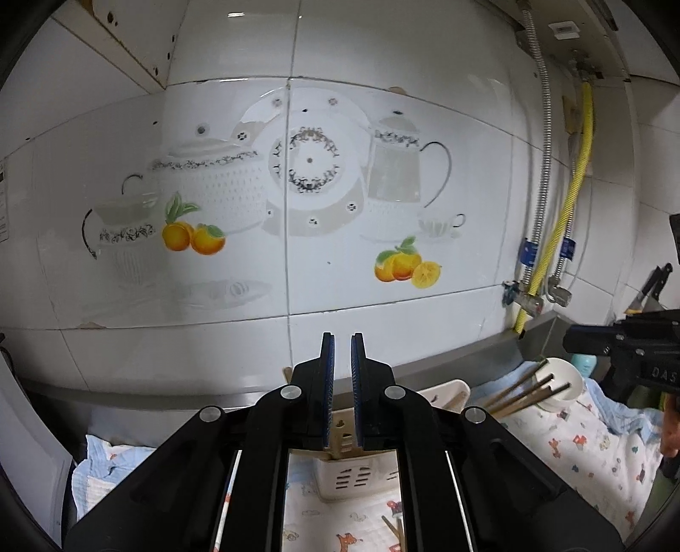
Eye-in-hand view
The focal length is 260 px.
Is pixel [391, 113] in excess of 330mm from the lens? no
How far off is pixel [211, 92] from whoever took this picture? That's 17.5cm.
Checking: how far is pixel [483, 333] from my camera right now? It's 42.3cm away.
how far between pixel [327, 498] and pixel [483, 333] Straight line: 37.6cm.
